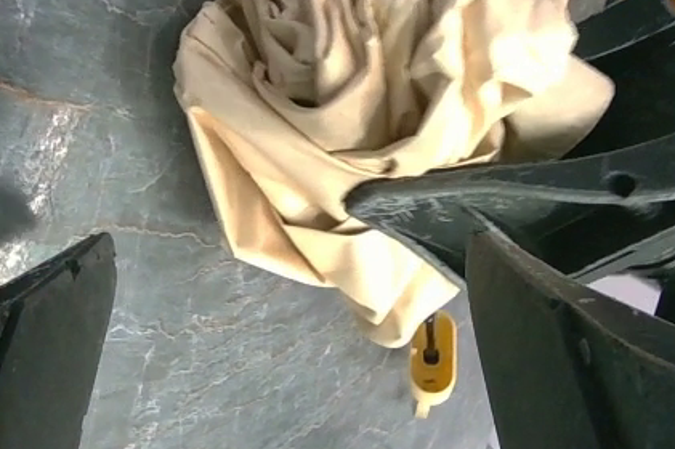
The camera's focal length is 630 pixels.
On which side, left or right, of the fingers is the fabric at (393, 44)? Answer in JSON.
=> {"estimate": "right"}
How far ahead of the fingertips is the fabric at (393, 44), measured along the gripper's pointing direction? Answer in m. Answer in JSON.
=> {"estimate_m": 0.034}
